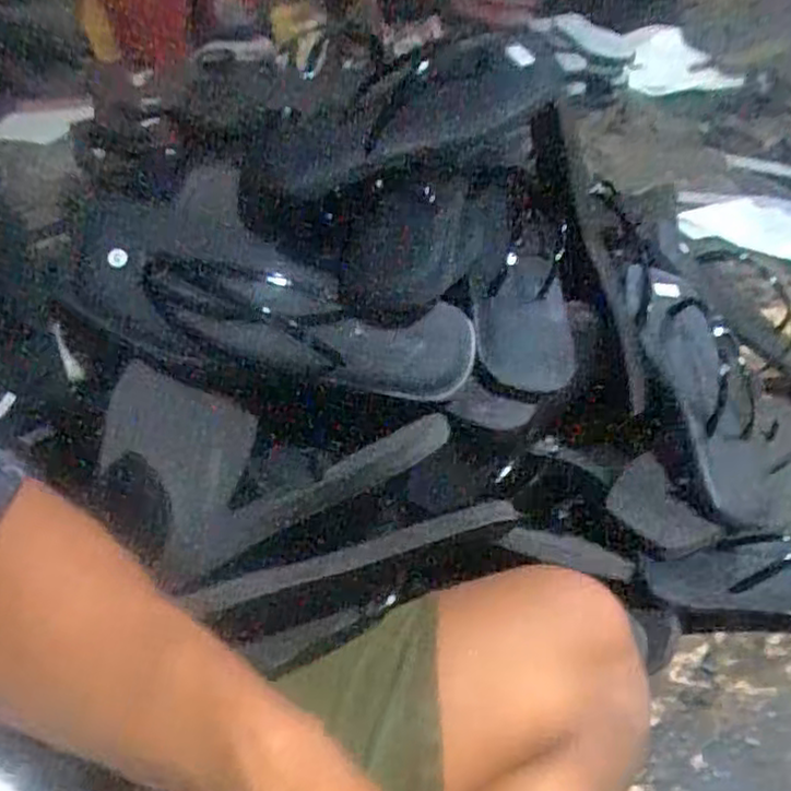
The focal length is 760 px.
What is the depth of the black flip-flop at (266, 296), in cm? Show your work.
Edges: (79, 256), (461, 387)
Real size ≈ 25.5 cm
Size in pixels = √((461 − 79)² + (387 − 256)²) = 404 px
Distance = focal length × real size / size in pixels = 760 × 25.5 / 404 = 48.0 cm
